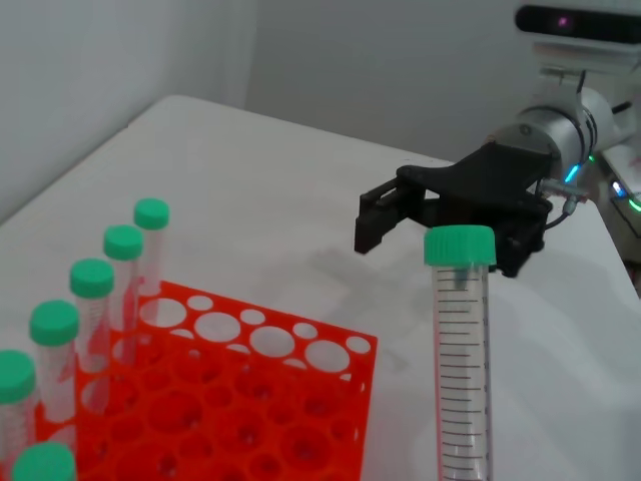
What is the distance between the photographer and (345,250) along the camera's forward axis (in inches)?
23.57

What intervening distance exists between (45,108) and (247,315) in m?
0.32

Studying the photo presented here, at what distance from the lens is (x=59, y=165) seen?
2.109 ft

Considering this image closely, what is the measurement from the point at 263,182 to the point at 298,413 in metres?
0.37

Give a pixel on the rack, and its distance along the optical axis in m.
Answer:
(250,402), 0.348 m

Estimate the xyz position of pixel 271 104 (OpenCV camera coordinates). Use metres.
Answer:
(-0.076, -0.251, 1.105)

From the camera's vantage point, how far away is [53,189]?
23.24 inches

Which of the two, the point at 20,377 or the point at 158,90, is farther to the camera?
the point at 158,90

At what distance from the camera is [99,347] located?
0.33m

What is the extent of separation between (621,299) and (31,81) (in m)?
0.61

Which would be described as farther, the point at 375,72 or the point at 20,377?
the point at 375,72

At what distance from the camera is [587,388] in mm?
497

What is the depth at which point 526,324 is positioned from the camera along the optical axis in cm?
55.4

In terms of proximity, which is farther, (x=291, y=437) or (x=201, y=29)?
(x=201, y=29)

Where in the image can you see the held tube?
(459, 352)

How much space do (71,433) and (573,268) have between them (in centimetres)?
52.9

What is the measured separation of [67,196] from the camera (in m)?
0.58

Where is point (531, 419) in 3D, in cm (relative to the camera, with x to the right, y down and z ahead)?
(16.1, 13.0, 45.5)

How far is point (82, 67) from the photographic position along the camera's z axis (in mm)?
646
